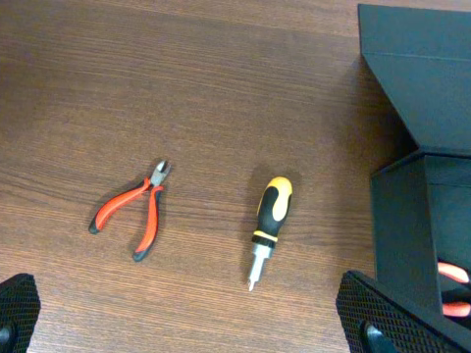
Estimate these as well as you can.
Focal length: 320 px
Turn this picture upside down. Is the screwdriver near [273, 209] then on the right or left of the orange-and-black pliers near [151, 184]? Left
From the camera's viewpoint, would 'go right of the screwdriver near [273, 209]' be a good hint for finding the orange-and-black pliers near [151, 184]? No
